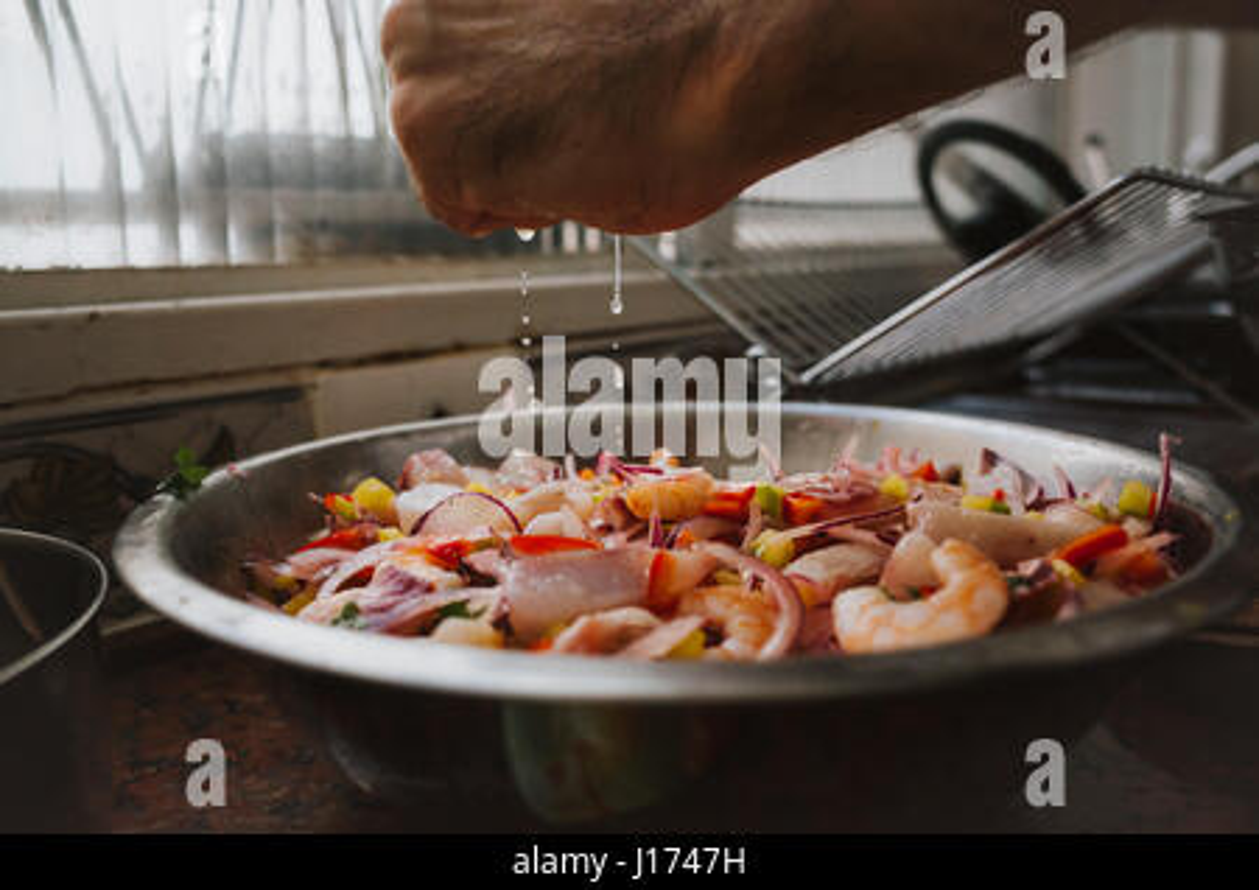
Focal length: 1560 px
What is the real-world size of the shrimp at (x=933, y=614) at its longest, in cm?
Estimated 5.4 centimeters.

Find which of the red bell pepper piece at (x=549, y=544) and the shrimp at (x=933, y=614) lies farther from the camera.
That would be the red bell pepper piece.

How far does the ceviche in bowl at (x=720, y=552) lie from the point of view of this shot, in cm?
Depth: 54.9 centimeters.

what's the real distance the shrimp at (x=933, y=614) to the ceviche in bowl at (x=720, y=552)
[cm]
About 10.3 centimeters.

